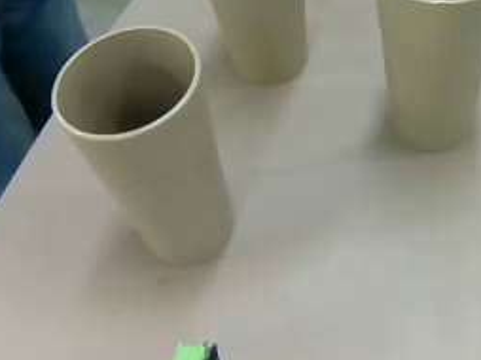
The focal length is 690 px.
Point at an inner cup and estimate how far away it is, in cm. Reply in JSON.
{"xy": [125, 78], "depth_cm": 42.0}
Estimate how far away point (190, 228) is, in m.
0.439
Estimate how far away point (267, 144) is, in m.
0.545
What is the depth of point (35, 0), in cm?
86.3
